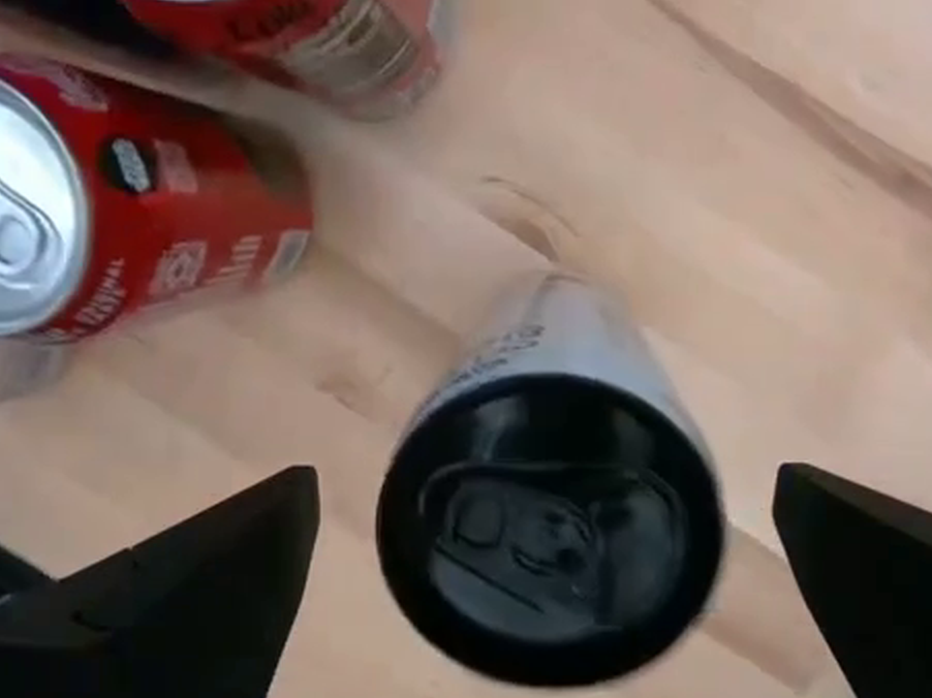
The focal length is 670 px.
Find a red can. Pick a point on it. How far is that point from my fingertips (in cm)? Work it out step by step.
Where the fingertips would meet: pixel (553, 486), depth ~ 10.9 cm
Red can: pixel (67, 205), depth ~ 13.5 cm
Ahead = object depth - fingertip depth = 13.5 - 10.9 = 2.6 cm
Right of the fingertips ~ -9.6 cm
Down from the fingertips ~ -5.3 cm
Total distance = sqrt(ahead**2 + right**2 + down**2) = sqrt(2.6**2 + (-9.6)**2 + (-5.3)**2) = 11.3 cm
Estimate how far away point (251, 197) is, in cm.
19.1
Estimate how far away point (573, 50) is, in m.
0.227
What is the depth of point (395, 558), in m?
0.106
